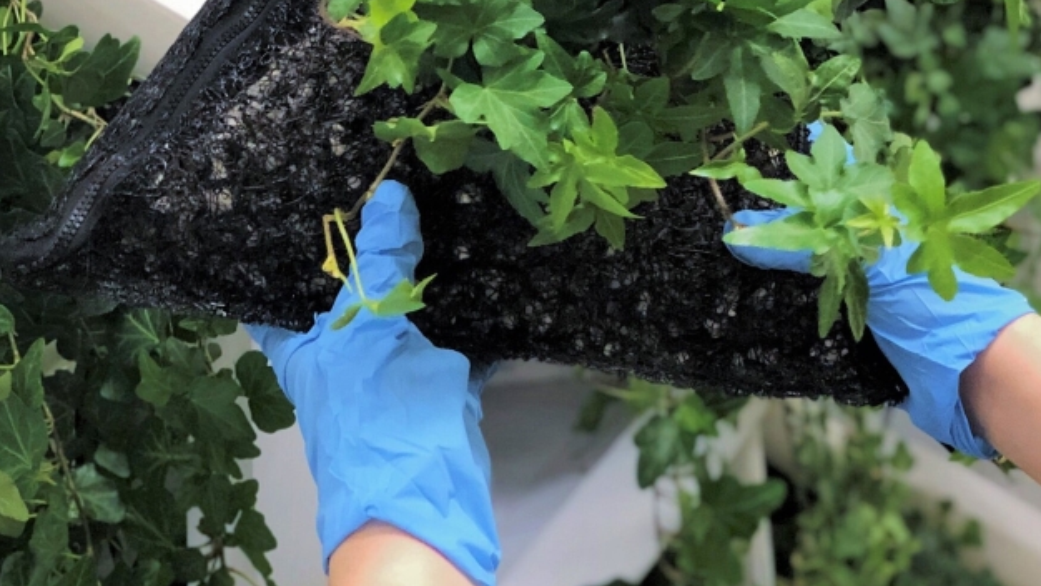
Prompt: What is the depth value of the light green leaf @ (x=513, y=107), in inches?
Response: Maybe 16.1in.

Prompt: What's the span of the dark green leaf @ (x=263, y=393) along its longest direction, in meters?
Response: Approximately 0.044m.

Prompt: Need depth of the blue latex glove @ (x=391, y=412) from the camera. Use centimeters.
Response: It's 51.2cm away.

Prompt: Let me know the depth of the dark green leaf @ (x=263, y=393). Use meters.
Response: The camera is 0.605m from the dark green leaf @ (x=263, y=393).

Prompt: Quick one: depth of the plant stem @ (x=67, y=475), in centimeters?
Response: I'd say 59.1cm.

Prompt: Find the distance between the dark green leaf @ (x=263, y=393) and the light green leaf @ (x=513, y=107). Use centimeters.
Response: I get 27.1cm.

